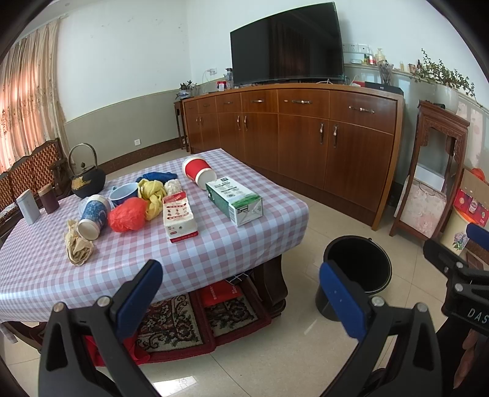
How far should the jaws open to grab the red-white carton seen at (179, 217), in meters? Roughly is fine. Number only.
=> 0.05
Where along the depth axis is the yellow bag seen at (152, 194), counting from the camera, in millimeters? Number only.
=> 387
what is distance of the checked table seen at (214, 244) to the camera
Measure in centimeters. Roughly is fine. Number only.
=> 29
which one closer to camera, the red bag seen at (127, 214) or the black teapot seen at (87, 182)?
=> red bag
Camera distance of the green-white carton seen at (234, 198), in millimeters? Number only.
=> 316
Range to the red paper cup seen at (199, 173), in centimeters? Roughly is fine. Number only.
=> 42
